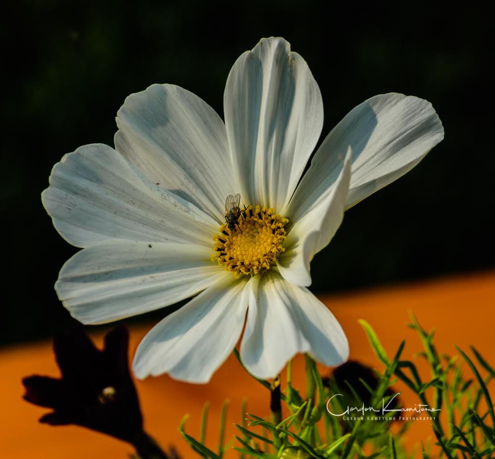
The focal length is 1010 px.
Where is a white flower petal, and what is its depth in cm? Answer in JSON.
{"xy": [117, 203], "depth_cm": 18.4}
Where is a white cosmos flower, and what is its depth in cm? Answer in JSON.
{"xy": [185, 213], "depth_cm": 19.1}
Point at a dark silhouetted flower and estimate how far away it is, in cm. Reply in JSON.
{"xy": [356, 382], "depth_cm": 20.4}
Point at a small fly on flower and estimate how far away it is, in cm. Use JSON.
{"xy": [232, 211], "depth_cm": 19.9}
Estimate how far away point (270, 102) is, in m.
0.185
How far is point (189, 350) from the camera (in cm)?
16.6
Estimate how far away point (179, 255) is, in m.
0.189
